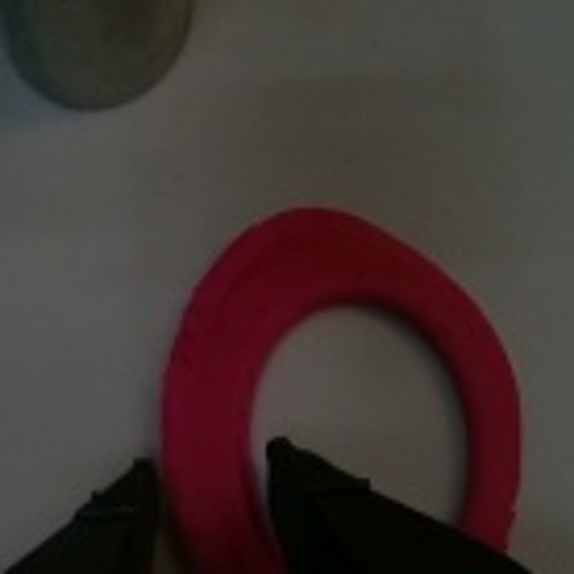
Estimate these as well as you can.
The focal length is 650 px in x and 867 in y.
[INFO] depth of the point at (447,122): 20.1 centimetres
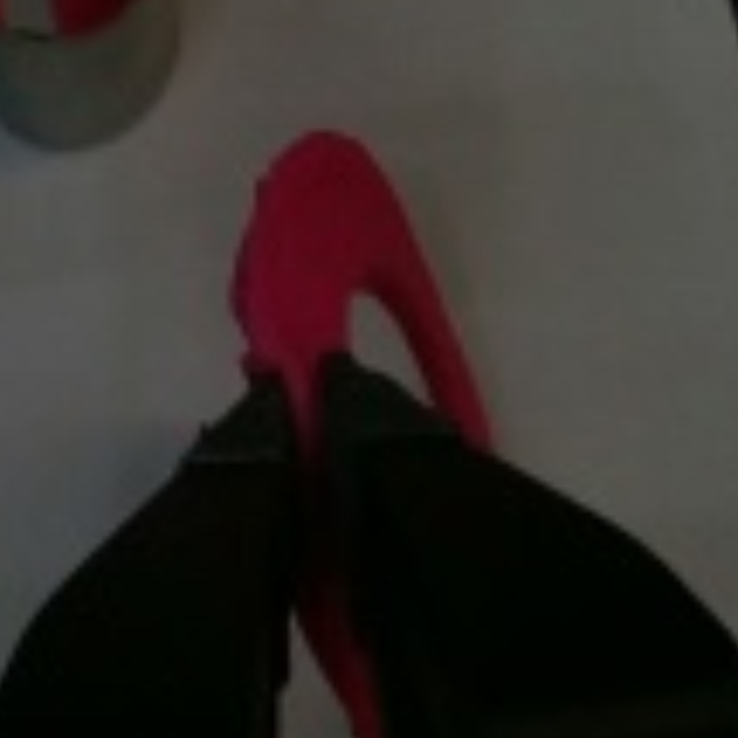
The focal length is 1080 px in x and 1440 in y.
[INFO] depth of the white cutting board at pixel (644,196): 28.8 centimetres
